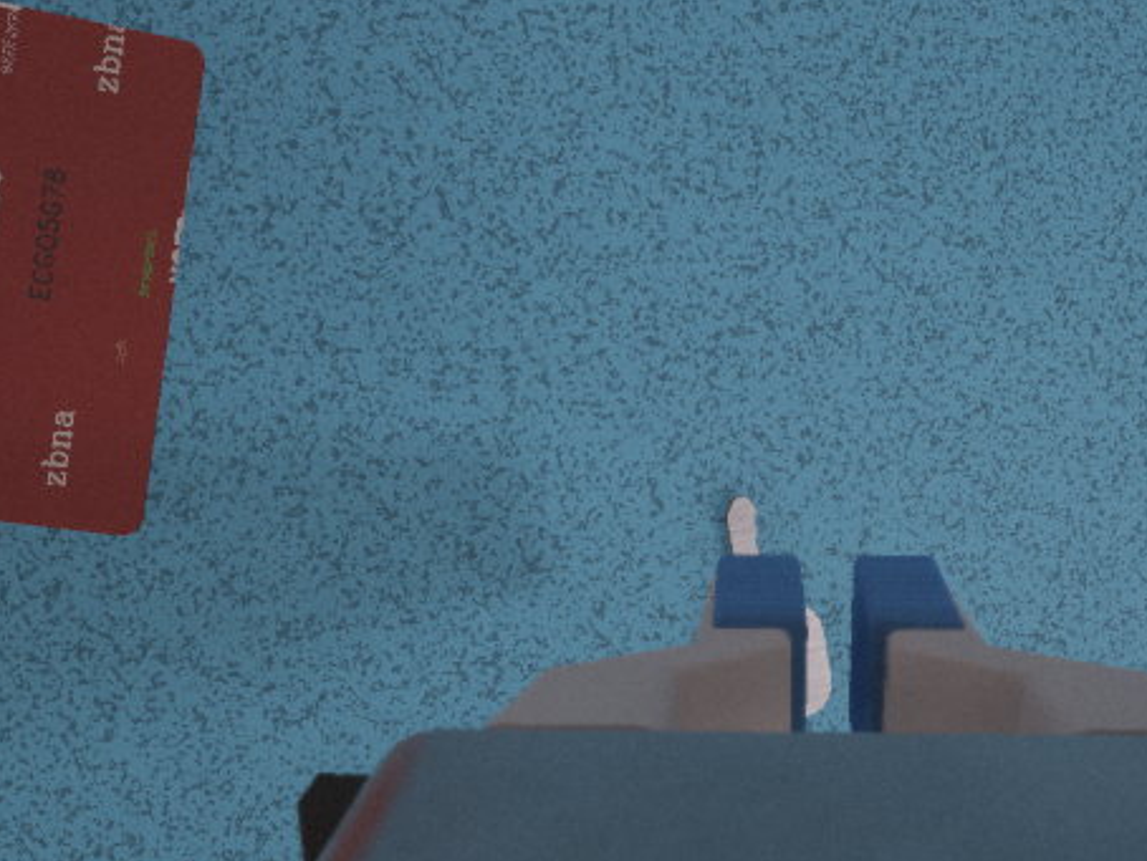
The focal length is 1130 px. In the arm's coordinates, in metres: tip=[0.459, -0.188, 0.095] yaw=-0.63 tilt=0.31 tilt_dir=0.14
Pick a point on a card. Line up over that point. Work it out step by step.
Card: at (41, 258)
Going straight down, the gripper lands at: (719, 567)
Error right in the picture ≈ -0.117 m
Error up in the picture ≈ 0.056 m
Picture right, in the arm's axes = (cos(yaw), sin(yaw)) = (cos(-0.63), sin(-0.63)) = (0.808, -0.589)
Picture up, in the arm's axes = (-sin(yaw), cos(yaw)) = (0.589, 0.808)
Move = error right × picture right + error up × picture up = -0.117 × (0.808, -0.589) + 0.056 × (0.589, 0.808) = (-0.062, 0.114) m
Target = tip + move = (0.459, -0.188) + (-0.062, 0.114) = (0.397, -0.074) m
Length of the move = √((-0.062)² + 0.114²) = 0.130 m
Lined up before moving (within 0.02 m)? 0.130 ≥ 0.02, so no
